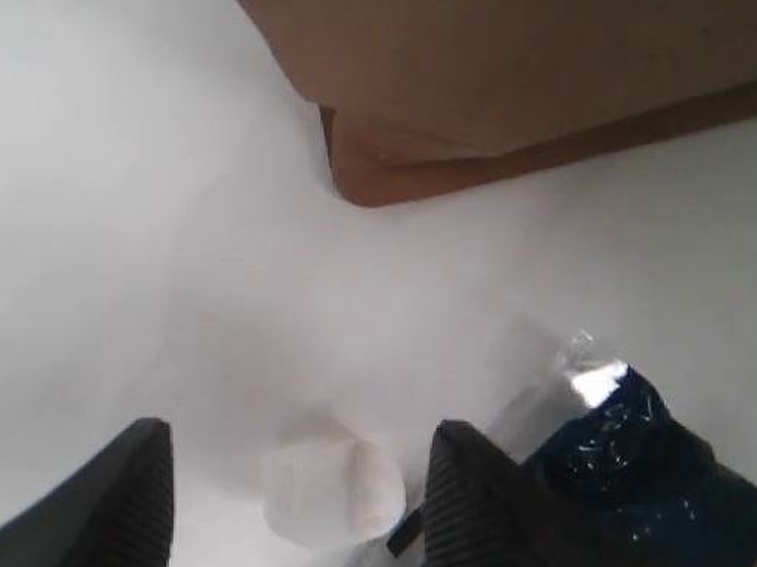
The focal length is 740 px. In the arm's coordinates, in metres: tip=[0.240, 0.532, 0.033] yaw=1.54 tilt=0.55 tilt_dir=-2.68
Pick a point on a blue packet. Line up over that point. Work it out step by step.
Blue packet: at (653, 470)
Where the gripper would land: (345, 483)
Offset right in the image ≈ 0.058 m
Offset up in the image ≈ 0.007 m
Image right, in the arm's axes = (cos(yaw), sin(yaw)) = (cos(1.54), sin(1.54)) = (0.031, 1.000)
Image up, in the arm's axes = (-sin(yaw), cos(yaw)) = (-1.000, 0.031)
Move = offset right × image right + offset up × image up = 0.058 × (0.031, 1.000) + 0.007 × (-1.000, 0.031) = (-0.005, 0.058) m
Goal = tip + move = (0.240, 0.532) + (-0.005, 0.058) = (0.235, 0.590) m
Length of the move = √((-0.005)² + 0.058²) = 0.058 m
Lined up already (within 0.02 m)? 0.058 ≥ 0.02, so no
